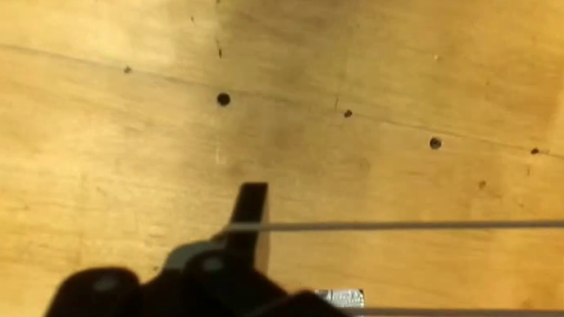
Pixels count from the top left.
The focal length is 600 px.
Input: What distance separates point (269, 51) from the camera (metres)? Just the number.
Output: 0.422
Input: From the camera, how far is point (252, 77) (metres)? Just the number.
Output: 0.425
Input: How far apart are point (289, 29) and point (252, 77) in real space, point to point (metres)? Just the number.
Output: 0.043
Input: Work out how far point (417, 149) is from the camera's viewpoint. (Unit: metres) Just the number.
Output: 0.440
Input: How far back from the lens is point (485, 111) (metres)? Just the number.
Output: 0.437
